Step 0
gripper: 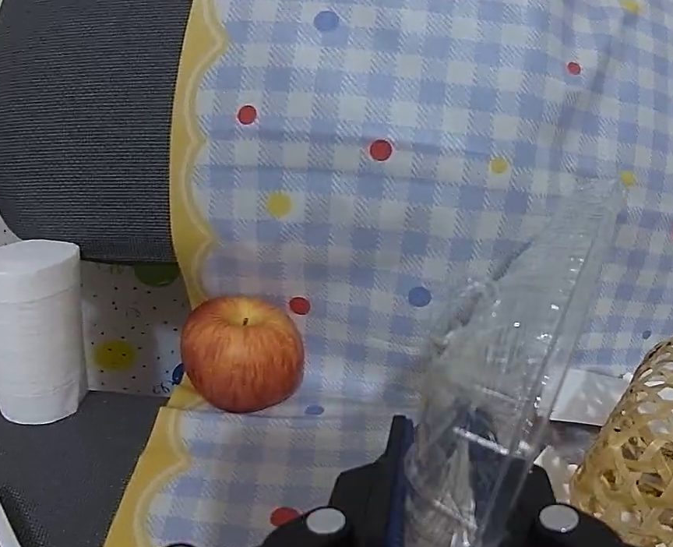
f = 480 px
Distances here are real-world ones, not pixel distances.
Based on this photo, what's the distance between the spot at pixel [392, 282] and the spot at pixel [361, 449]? 4.3 inches
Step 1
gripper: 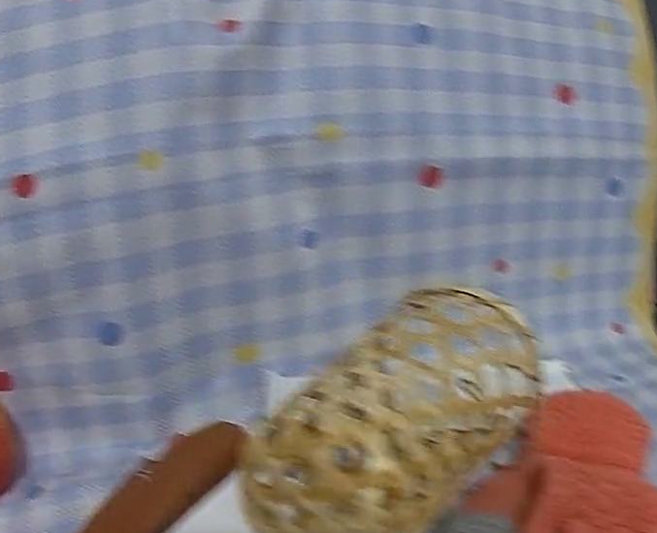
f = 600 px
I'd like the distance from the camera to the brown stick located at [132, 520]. 9.8 inches
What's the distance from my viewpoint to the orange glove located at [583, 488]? 8.4 inches
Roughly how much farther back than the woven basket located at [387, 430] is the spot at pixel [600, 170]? 9.2 inches
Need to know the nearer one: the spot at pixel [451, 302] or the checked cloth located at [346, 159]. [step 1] the spot at pixel [451, 302]
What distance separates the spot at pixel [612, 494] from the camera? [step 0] 6.2 inches
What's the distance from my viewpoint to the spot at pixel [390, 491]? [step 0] 3.3 inches
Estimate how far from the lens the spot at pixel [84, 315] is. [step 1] 12.8 inches
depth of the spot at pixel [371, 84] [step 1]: 14.3 inches
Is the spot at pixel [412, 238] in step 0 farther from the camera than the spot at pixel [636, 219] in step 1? no
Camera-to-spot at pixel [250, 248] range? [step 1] 13.9 inches
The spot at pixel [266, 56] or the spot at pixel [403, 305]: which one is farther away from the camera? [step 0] the spot at pixel [403, 305]
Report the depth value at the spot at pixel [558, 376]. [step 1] 15.6 inches
